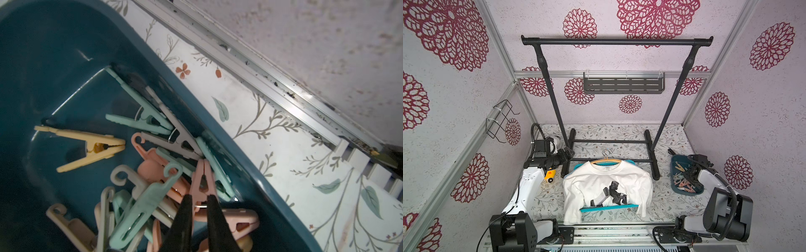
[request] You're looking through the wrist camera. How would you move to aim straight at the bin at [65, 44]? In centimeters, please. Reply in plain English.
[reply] 10 cm left and 9 cm up should do it.
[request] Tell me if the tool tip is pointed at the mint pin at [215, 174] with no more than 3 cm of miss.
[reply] Yes
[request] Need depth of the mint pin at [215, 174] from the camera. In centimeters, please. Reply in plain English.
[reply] It's about 12 cm away.
